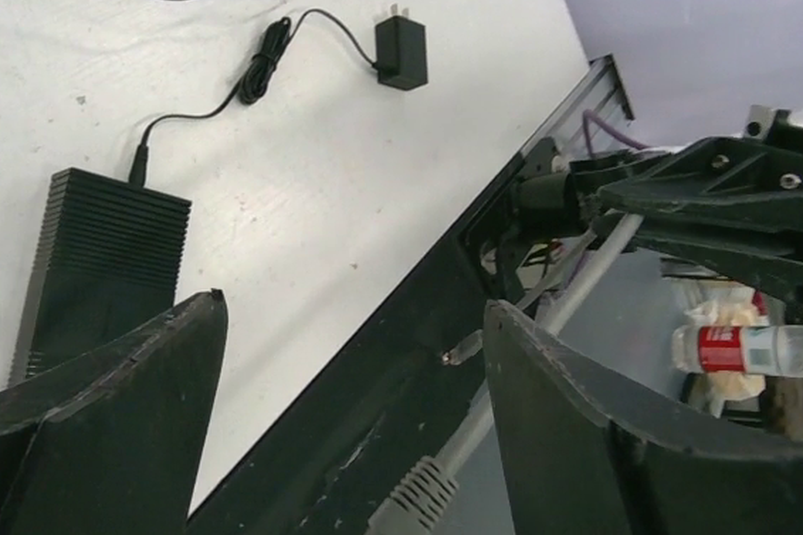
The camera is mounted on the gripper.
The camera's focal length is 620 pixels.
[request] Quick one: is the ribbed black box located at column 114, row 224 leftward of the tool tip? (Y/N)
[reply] Y
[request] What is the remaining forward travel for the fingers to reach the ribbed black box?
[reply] 116 mm
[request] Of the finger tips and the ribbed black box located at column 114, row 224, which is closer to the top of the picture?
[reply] the ribbed black box located at column 114, row 224
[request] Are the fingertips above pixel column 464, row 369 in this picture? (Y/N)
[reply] Y
